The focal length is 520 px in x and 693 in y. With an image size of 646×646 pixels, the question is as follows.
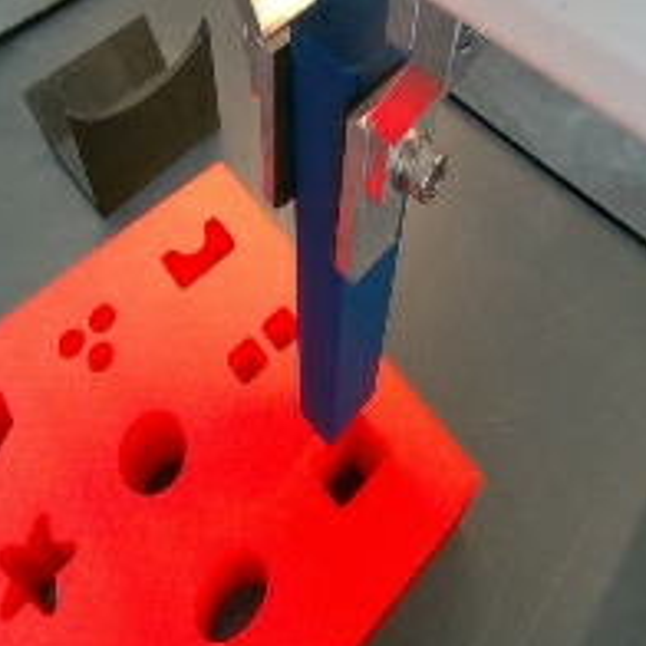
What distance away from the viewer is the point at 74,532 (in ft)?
0.793

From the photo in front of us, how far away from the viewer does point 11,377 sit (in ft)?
0.906

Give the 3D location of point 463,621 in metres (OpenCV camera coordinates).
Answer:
(0.074, 0.119, 0.279)

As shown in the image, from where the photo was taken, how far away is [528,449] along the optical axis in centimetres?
32.4

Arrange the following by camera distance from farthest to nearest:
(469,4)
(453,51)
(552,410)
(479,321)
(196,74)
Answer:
(196,74), (479,321), (552,410), (453,51), (469,4)

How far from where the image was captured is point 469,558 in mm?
294

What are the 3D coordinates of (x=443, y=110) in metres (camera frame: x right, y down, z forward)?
(0.106, -0.142, 0.462)

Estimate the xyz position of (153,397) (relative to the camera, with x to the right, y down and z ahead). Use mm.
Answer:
(-92, 30, 274)

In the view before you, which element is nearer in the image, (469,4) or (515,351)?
(469,4)

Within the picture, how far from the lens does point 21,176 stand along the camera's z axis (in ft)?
1.356

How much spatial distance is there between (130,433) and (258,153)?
0.228 meters

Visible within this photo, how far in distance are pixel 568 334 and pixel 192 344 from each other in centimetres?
25.3

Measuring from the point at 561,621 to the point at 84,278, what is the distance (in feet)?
1.010

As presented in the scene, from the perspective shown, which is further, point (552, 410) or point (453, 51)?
point (552, 410)

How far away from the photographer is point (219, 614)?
0.265 metres

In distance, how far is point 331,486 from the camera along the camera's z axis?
292 mm

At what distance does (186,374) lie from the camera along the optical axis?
0.924 feet

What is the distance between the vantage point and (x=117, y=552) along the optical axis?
239 millimetres

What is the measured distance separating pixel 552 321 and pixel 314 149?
0.285 m

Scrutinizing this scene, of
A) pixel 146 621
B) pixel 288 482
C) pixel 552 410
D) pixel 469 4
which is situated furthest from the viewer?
pixel 552 410

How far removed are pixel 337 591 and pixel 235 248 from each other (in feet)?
0.539

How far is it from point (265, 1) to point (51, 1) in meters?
0.508

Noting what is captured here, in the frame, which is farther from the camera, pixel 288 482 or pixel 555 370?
pixel 555 370
